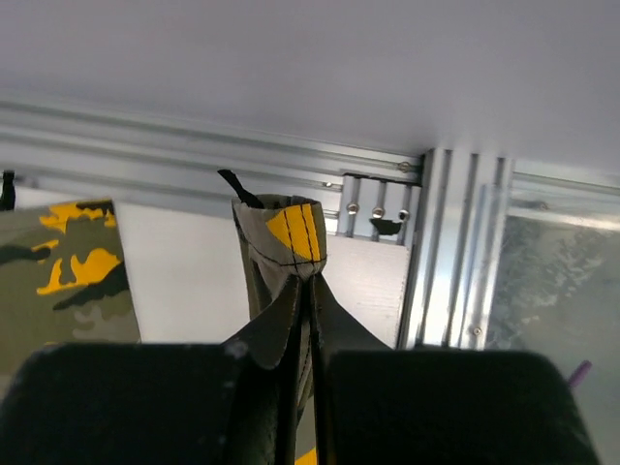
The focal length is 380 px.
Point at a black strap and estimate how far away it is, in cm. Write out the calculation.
Location: (7, 201)
Opposite edges: (7, 170), (7, 210)
Size in the image = 210 − 170 = 40 px
Physical size ≈ 4.1 cm
Distance from the camera = focal length × physical size ÷ size in the image = 380 × 4.1 ÷ 40 = 38.9 cm
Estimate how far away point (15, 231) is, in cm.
38.0
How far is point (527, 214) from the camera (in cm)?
41.4
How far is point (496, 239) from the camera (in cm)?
41.3
